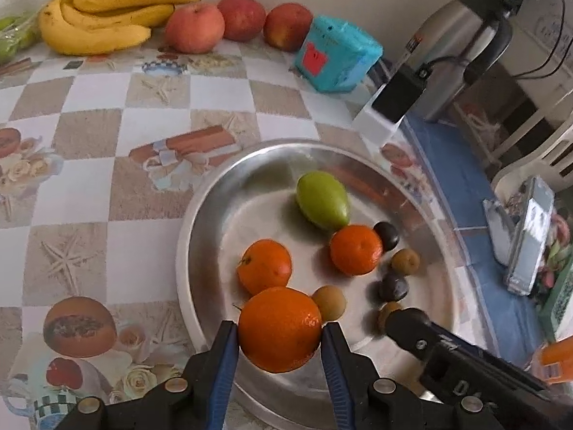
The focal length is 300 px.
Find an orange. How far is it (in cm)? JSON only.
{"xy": [280, 324], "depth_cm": 10.5}
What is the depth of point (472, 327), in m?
0.268
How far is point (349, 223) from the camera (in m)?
0.239
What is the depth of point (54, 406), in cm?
12.8
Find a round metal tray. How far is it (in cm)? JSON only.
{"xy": [245, 201], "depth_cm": 22.9}
